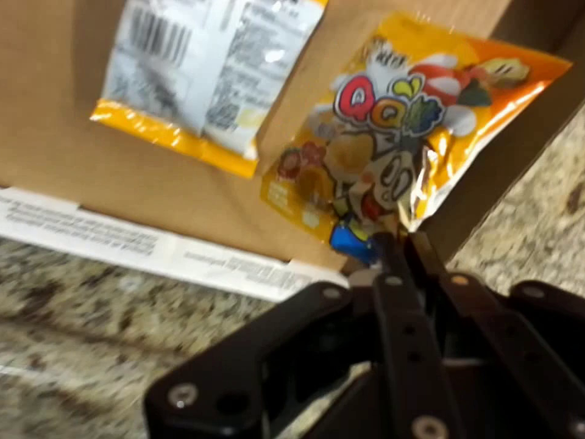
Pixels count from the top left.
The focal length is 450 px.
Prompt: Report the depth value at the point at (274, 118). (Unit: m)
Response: Roughly 0.254 metres

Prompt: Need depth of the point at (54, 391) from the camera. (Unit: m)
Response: Roughly 0.259 metres

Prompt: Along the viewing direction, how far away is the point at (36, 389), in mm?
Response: Roughly 257 millimetres

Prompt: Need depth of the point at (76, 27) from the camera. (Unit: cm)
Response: Roughly 22.8 centimetres

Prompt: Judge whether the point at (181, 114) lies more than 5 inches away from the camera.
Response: Yes

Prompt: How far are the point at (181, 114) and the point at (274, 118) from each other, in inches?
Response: Roughly 2.0 inches

